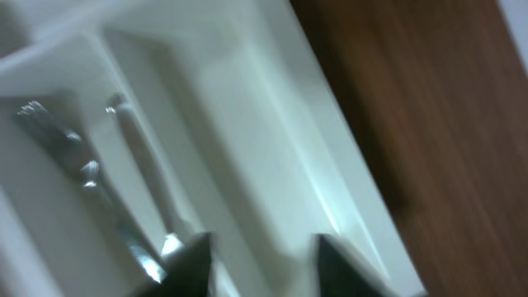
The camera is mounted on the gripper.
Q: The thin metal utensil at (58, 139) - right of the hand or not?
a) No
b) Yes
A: a)
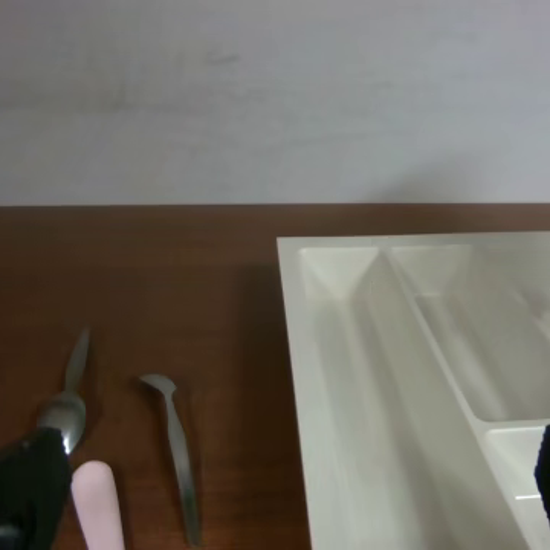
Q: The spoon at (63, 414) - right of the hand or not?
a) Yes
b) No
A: b)
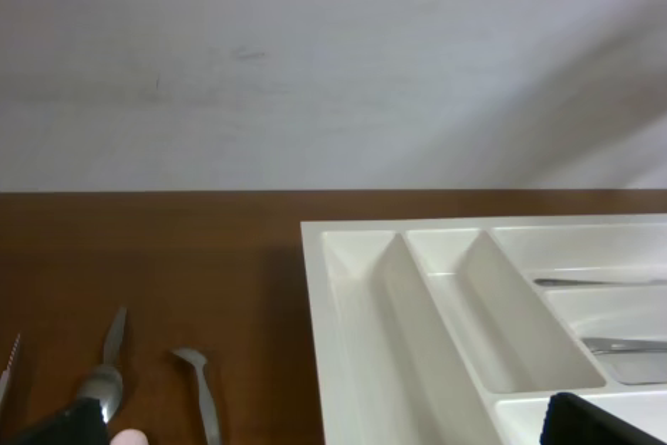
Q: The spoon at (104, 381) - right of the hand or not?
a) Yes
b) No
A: b)
